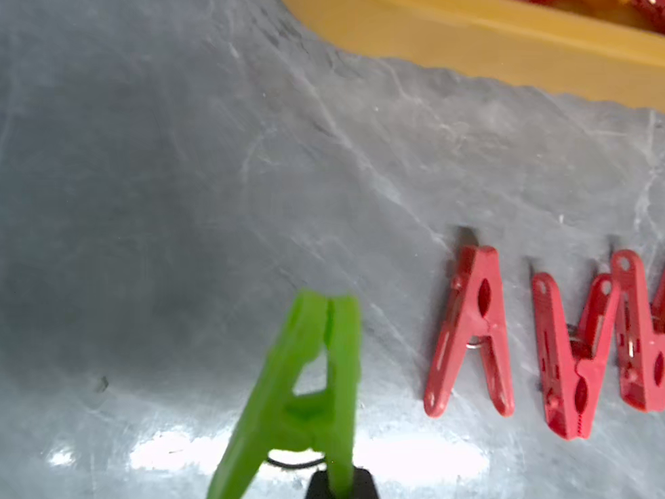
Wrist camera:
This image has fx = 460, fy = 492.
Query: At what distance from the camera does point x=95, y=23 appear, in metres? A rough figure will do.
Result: 0.14 m
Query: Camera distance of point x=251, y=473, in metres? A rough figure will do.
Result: 0.09 m
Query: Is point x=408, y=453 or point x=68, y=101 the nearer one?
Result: point x=68, y=101
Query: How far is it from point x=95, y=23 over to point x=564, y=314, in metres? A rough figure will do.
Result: 0.18 m
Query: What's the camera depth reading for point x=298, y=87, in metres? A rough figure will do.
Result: 0.15 m
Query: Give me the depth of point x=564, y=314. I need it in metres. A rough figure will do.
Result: 0.17 m
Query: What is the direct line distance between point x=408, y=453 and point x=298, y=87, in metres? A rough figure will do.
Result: 0.13 m
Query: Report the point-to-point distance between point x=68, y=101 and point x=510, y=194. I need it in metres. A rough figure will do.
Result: 0.15 m
